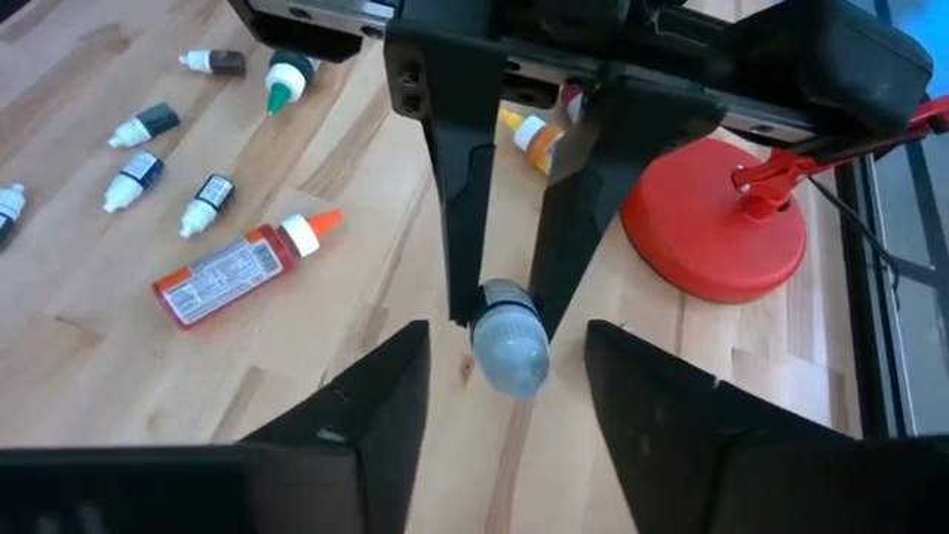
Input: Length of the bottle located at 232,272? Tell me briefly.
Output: The span of the bottle located at 232,272 along its longest direction is 12.0 cm.
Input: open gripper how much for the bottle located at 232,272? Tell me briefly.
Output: The bottle located at 232,272 measures 3.0 cm across.
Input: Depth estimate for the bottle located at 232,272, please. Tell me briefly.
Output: From the lens, the bottle located at 232,272 is about 28.9 cm away.
